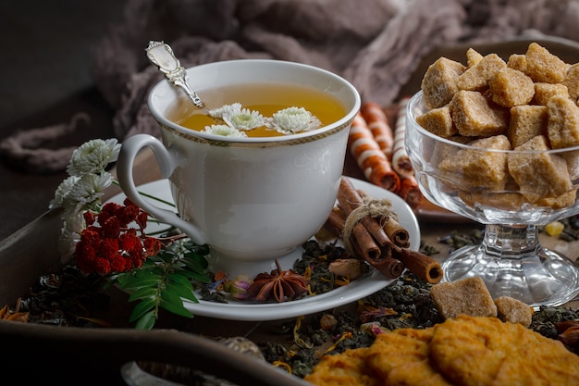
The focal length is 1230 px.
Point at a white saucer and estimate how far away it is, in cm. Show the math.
Position in the image: (306, 303)
Edges: (109, 200), (417, 247)
Apparent span = sqrt((417 - 109)^2 + (247 - 200)^2) = 312 px
Actual span ≈ 14.1 cm
Depth = focal length * actual span / apparent span = 1230 * 14.1 / 312 = 55.6 cm
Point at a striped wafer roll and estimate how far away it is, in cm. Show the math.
Position in the image: (399, 143)
Edges: (400, 100), (402, 177)
Apparent span = sqrt((402 - 400)^2 + (177 - 100)^2) = 77 px
Actual span ≈ 4.4 cm
Depth = focal length * actual span / apparent span = 1230 * 4.4 / 77 = 70.3 cm
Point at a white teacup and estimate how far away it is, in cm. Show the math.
Position in the image: (246, 170)
Edges: (133, 202), (346, 139)
Apparent span = sqrt((346 - 133)^2 + (202 - 139)^2) = 222 px
Actual span ≈ 10.3 cm
Depth = focal length * actual span / apparent span = 1230 * 10.3 / 222 = 57.1 cm
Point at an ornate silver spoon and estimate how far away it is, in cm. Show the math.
Position in the image: (173, 70)
Edges: (150, 41), (215, 119)
Apparent span = sqrt((215 - 150)^2 + (119 - 41)^2) = 102 px
Actual span ≈ 5.1 cm
Depth = focal length * actual span / apparent span = 1230 * 5.1 / 102 = 61.5 cm
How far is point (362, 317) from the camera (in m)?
0.569
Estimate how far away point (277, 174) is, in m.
0.555
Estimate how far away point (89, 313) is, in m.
0.575
